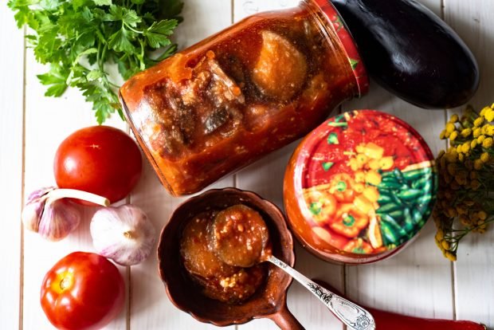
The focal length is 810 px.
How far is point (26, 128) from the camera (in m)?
0.675
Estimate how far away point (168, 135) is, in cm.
58.6
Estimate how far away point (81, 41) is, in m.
0.633
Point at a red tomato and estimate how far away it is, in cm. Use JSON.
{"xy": [99, 162], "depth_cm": 62.9}
